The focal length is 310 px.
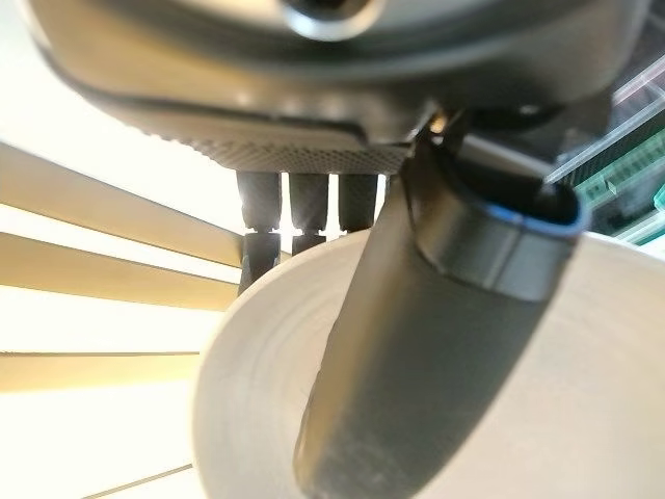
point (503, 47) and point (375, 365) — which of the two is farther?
point (375, 365)

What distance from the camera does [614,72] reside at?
0.050 m

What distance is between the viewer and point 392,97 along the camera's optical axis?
52 millimetres

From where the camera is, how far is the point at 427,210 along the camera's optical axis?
52 millimetres

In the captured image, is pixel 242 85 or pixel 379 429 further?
pixel 379 429

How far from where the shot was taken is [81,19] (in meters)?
0.040

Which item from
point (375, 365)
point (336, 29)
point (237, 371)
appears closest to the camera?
point (336, 29)

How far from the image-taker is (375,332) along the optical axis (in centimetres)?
6.3

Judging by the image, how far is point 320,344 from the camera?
0.449ft

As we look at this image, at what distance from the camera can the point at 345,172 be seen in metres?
0.091

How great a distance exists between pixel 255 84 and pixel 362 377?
2.30 inches

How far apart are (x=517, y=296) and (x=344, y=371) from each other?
39 millimetres

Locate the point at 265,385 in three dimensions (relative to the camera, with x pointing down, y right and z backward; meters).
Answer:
(0.054, -0.037, -0.142)

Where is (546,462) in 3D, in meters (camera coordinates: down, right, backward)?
(0.083, 0.083, -0.135)

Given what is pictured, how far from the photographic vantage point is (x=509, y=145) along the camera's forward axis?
5.3 centimetres

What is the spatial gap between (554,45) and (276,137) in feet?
0.158

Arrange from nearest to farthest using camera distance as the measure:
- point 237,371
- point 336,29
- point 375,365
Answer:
point 336,29 → point 375,365 → point 237,371

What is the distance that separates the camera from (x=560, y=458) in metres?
0.132

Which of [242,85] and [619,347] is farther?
[619,347]

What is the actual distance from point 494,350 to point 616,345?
0.114 meters

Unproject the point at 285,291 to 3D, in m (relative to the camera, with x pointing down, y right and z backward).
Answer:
(0.011, -0.024, -0.122)

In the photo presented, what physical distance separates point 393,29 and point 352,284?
1.77 inches

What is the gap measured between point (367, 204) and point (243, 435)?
4.64 inches
